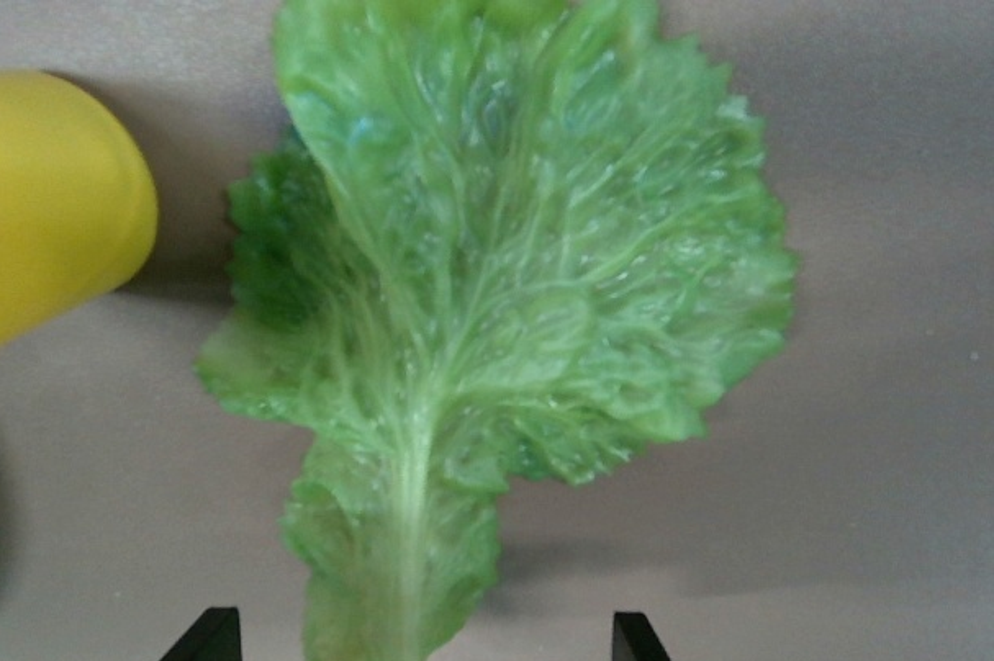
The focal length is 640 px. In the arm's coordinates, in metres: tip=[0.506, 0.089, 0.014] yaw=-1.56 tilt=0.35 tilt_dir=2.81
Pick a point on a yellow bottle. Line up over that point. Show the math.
Yellow bottle: at (49, 184)
Where the gripper would land: (432, 625)
Error right in the image ~ -0.061 m
Error up in the image ~ 0.112 m
Image right, in the arm's axes = (cos(yaw), sin(yaw)) = (cos(-1.56), sin(-1.56)) = (0.011, -1.000)
Image up, in the arm's axes = (-sin(yaw), cos(yaw)) = (1.000, 0.011)
Move = error right * image right + error up * image up = -0.061 * (0.011, -1.000) + 0.112 * (1.000, 0.011) = (0.111, 0.062) m
New position = tip + move = (0.506, 0.089) + (0.111, 0.062) = (0.617, 0.151) m
Length of the move = sqrt(0.111**2 + 0.062**2) = 0.127 m
Already lined up (within 0.02 m)? 0.127 >= 0.02, so no
